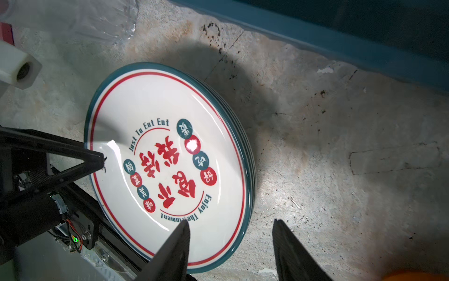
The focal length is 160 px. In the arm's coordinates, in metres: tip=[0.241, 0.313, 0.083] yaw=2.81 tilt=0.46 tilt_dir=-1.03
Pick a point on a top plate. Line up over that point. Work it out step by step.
Top plate: at (172, 177)
Spot straight below the gripper: (246, 193)
Error right in the picture ≈ -0.085 m
Error up in the picture ≈ -0.002 m
Picture right, in the arm's axes = (cos(yaw), sin(yaw)) = (cos(2.81), sin(2.81)) = (-0.946, 0.326)
Picture up, in the arm's axes = (-sin(yaw), cos(yaw)) = (-0.326, -0.946)
Move = error right * picture right + error up * picture up = -0.085 * (-0.946, 0.326) + (-0.002) * (-0.326, -0.946) = (0.081, -0.026) m
Goal = tip + move = (0.241, 0.313) + (0.081, -0.026) = (0.322, 0.287) m
Distance to move = sqrt(0.081^2 + (-0.026)^2) = 0.085 m
Lined up before the move (within 0.02 m)? 0.085 >= 0.02, so no
